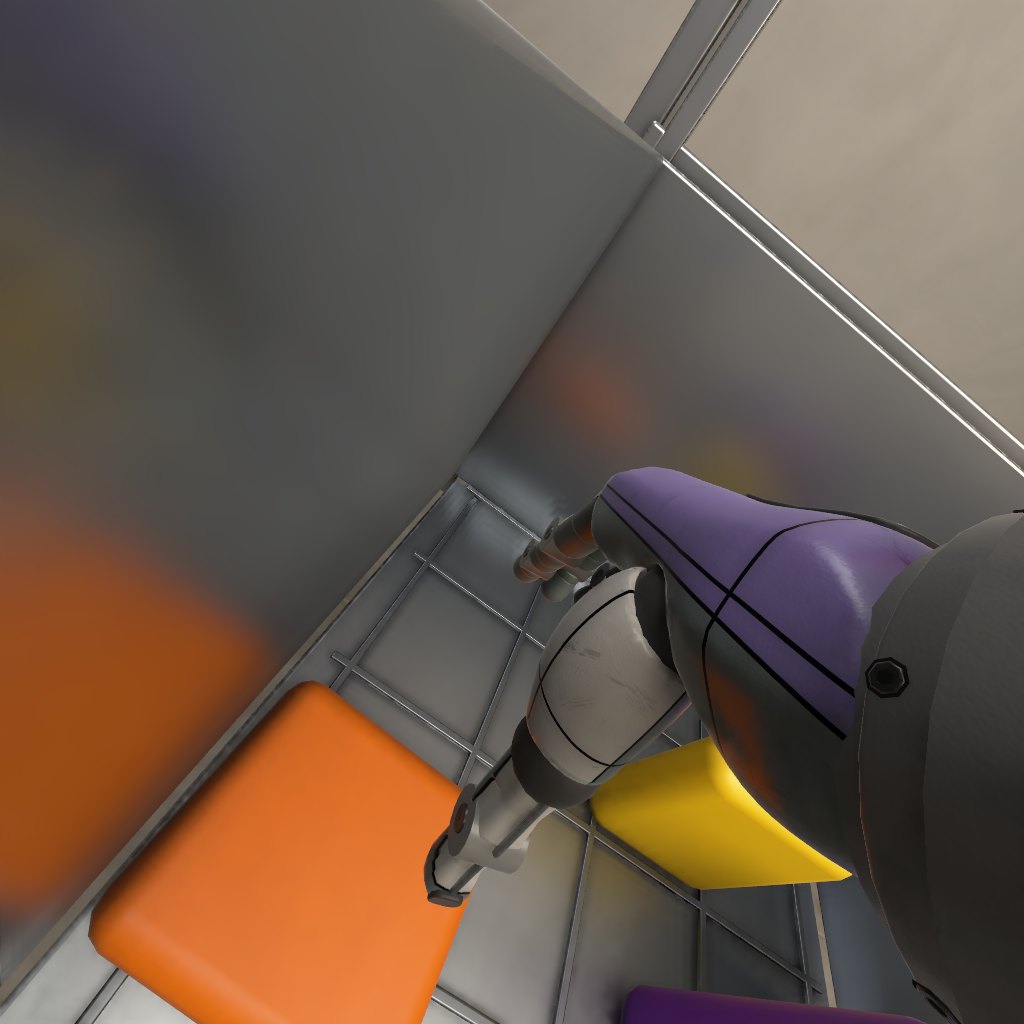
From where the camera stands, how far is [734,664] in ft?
0.201

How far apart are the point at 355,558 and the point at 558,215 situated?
25.2cm

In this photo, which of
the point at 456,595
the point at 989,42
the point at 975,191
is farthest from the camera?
the point at 975,191

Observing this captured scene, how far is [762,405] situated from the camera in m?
0.462

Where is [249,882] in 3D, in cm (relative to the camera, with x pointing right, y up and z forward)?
(-15.4, -21.7, 26.4)

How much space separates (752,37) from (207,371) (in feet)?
1.582

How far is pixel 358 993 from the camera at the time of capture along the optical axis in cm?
26.0

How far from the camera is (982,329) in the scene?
4.937 ft

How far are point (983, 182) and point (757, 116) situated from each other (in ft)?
2.237

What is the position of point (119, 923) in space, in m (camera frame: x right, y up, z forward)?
(-0.203, -0.213, 0.233)

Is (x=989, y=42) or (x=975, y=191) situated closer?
(x=989, y=42)

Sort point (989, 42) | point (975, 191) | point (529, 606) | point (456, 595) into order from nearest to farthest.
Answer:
point (456, 595) < point (529, 606) < point (989, 42) < point (975, 191)

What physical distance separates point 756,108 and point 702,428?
1569 millimetres

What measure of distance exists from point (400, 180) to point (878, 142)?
6.552 ft

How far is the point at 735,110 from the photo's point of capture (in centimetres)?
141.3

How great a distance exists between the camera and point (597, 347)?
19.05 inches

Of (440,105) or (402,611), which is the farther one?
(402,611)

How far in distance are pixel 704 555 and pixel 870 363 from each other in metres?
0.471

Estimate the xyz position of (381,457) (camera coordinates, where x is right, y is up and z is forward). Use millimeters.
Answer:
(-57, 24, 196)

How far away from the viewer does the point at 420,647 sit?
461 mm

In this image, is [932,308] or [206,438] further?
[932,308]

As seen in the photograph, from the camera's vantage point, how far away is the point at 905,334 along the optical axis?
5.179 ft

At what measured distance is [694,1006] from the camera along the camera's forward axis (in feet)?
1.026
